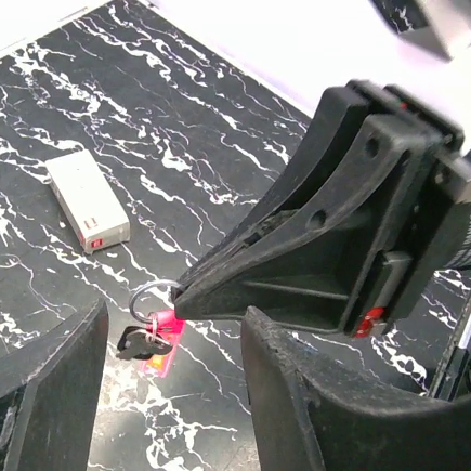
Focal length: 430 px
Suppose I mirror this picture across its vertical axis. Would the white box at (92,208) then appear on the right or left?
right
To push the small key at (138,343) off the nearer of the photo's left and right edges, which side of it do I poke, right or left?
right
